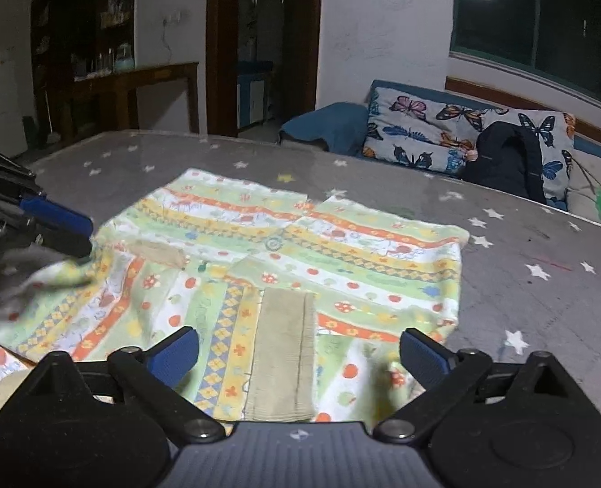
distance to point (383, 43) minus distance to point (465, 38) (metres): -0.25
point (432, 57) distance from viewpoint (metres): 1.56
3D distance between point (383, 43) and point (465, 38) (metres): 0.85
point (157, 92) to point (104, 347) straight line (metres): 2.73
